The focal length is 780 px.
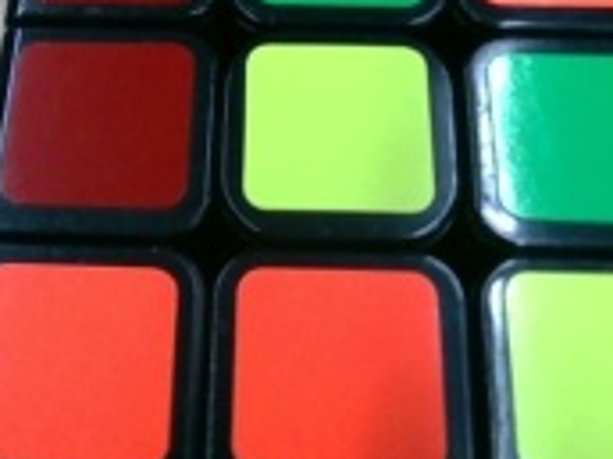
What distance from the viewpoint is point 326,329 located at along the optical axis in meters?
0.052

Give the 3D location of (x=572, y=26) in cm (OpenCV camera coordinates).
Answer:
(2.0, -1.5, 6.1)

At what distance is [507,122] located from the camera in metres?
0.058

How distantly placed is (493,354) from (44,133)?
0.036 m

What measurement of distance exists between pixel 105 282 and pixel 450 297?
0.078 ft

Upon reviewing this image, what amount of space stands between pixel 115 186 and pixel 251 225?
0.010 metres

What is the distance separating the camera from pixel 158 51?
0.060 m

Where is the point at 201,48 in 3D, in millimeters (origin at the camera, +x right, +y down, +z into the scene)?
(-8, -14, 60)

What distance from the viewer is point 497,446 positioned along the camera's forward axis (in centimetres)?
5.0

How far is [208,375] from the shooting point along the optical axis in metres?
0.051

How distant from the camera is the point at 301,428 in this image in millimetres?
50

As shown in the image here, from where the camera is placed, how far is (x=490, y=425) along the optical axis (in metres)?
0.051

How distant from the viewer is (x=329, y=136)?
0.057 metres

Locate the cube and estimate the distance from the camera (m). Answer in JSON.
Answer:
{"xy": [343, 158], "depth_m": 0.057}
